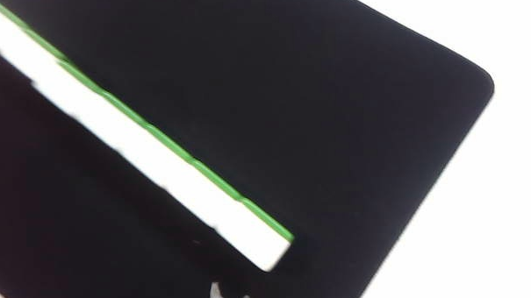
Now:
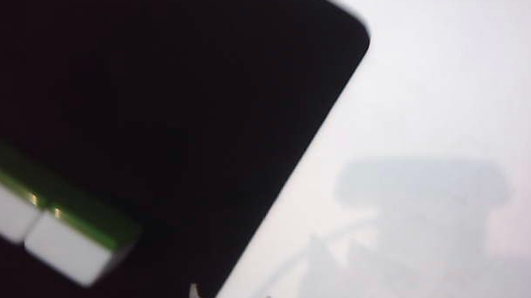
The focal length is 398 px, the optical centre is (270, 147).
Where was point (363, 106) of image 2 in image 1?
[491, 144]
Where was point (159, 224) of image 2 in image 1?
[306, 235]
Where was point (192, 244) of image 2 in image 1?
[335, 255]
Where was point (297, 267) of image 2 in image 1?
[433, 289]
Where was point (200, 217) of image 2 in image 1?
[342, 232]
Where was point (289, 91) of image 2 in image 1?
[422, 127]
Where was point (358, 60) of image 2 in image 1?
[484, 104]
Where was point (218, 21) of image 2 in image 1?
[360, 69]
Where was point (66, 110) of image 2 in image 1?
[234, 134]
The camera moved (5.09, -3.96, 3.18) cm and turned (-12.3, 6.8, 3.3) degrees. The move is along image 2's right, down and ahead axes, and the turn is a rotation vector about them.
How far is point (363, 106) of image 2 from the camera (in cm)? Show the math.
Match in image 1: (491, 144)
Lens distortion: small
Corrected for the turn = (491, 144) rotated by (12.3, -6.8, -3.3) degrees = (435, 48)
Disparity in x = 435 - 363 = 72 px
Pixels from centre = 435 - 270 = 165 px
Depth = (focal length × move right - pixels from centre × move ahead) / disparity = (398 × 5.09 - 165 × 3.18) / 72 = (2025.82 - 524.7) / 72 = 1501.12 / 72 = 20.8 cm
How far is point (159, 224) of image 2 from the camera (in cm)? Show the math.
Match in image 1: (306, 235)
Lens distortion: small
Corrected for the turn = (306, 235) rotated by (12.3, -6.8, -3.3) degrees = (261, 147)
Disparity in x = 261 - 159 = 102 px
Pixels from centre = 261 - 270 = -9 px
Depth = (focal length × move right - pixels from centre × move ahead) / disparity = (398 × 5.09 - (-9) × 3.18) / 102 = (2025.82 - (-28.62)) / 102 = 2054.44 / 102 = 20.1 cm
